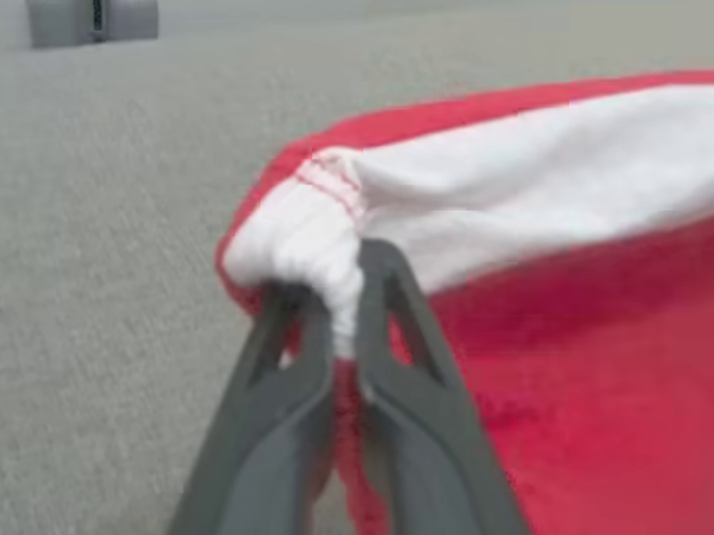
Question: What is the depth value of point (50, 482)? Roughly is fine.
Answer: 21 cm

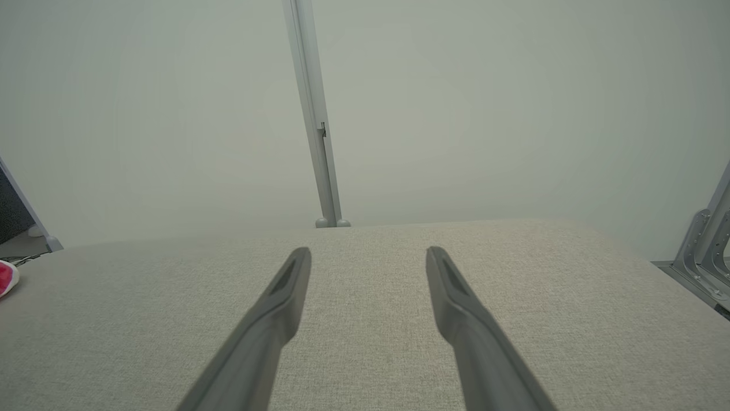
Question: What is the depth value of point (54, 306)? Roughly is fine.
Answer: 35 cm

